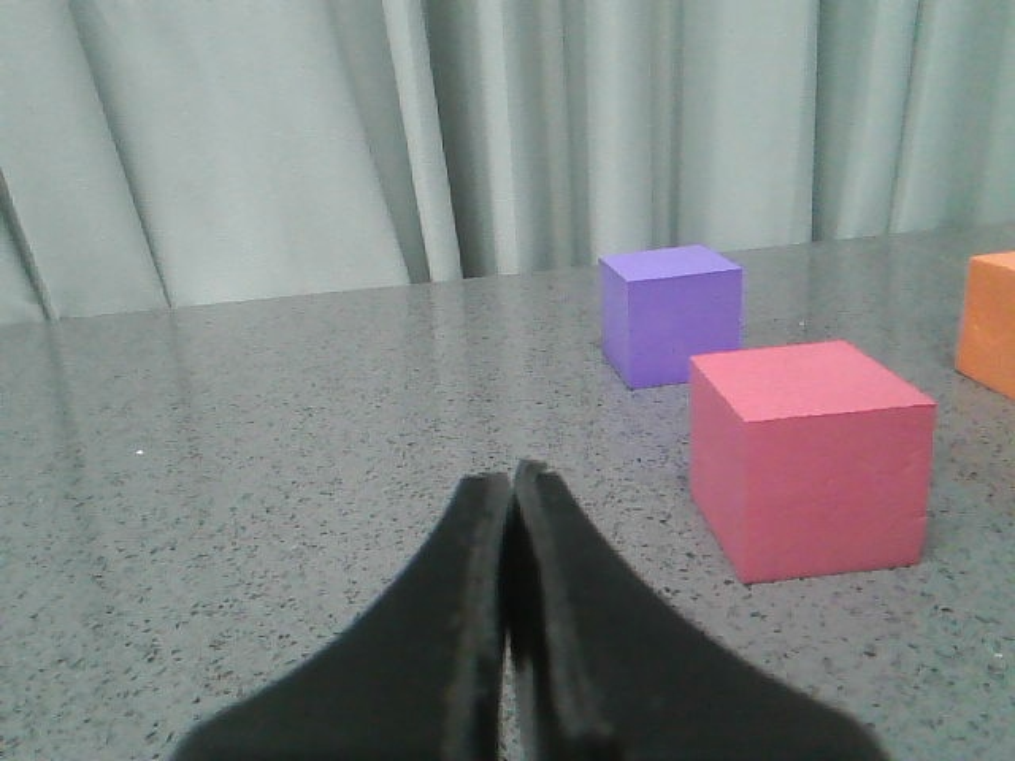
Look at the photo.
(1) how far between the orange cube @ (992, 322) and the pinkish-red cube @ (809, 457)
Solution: Somewhere around 19.0 centimetres.
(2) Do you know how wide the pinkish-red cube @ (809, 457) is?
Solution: roughly 8.3 centimetres
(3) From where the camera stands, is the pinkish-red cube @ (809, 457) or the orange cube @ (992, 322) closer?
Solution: The pinkish-red cube is closer.
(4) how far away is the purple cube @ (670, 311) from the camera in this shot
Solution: Somewhere near 39.8 centimetres.
